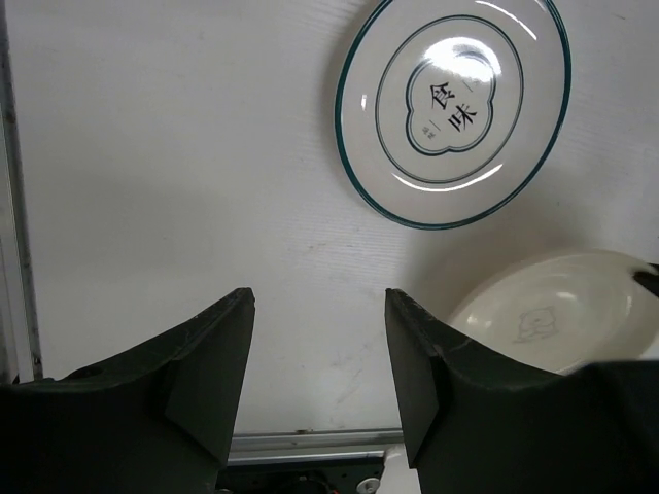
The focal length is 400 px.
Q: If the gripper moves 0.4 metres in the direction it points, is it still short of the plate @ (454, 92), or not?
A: no
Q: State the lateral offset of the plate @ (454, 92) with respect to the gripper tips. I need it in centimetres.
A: 9.4 centimetres to the right
